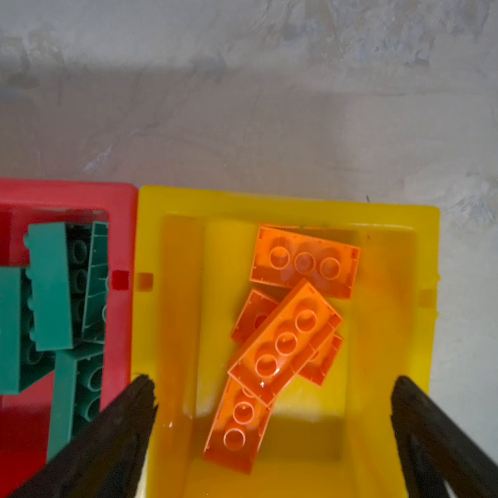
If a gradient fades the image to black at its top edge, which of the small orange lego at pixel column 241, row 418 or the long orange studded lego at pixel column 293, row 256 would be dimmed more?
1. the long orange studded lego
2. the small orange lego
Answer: 1
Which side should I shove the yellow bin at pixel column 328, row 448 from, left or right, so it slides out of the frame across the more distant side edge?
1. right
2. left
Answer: 1
